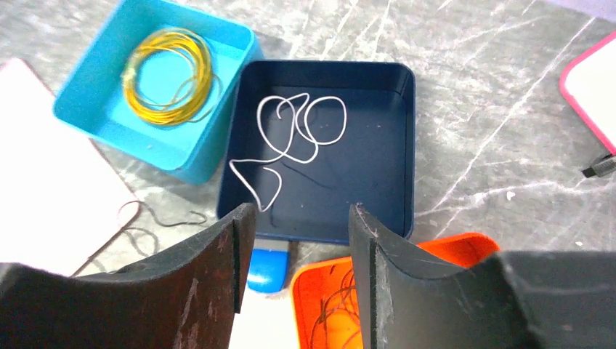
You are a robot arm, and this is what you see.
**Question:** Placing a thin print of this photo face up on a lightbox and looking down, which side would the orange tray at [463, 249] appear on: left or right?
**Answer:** right

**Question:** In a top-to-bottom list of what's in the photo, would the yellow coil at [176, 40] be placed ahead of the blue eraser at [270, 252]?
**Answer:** yes

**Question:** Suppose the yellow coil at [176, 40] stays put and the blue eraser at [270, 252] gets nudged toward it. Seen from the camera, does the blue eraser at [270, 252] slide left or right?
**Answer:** left

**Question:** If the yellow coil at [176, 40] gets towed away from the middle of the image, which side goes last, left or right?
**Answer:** right

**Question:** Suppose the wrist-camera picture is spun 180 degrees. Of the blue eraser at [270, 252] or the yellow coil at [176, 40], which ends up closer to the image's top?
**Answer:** the blue eraser

